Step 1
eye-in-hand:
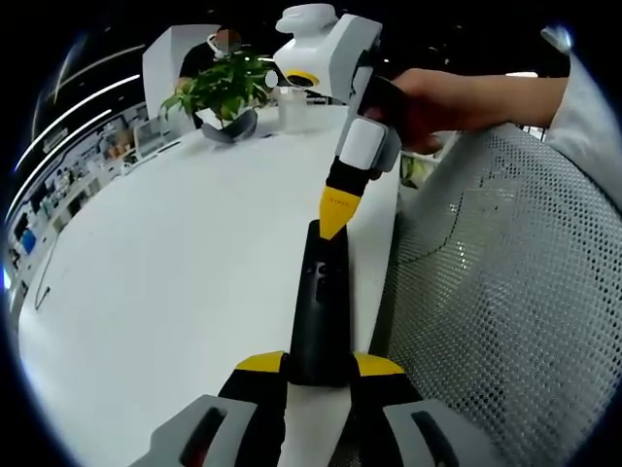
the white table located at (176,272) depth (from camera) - 17.6 cm
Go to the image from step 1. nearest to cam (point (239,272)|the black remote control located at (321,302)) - the black remote control located at (321,302)
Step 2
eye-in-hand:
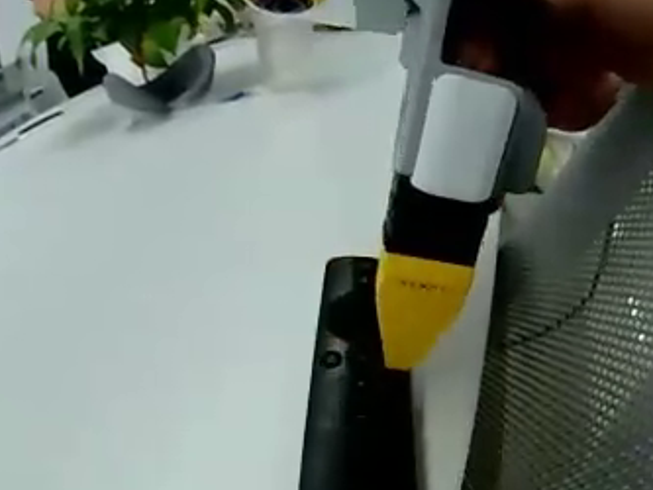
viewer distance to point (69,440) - 14.4 cm
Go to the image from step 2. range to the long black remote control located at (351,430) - 12.3 cm
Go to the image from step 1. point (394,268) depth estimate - 19.8 cm
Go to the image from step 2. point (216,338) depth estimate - 19.0 cm
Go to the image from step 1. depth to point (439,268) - 14.4 cm
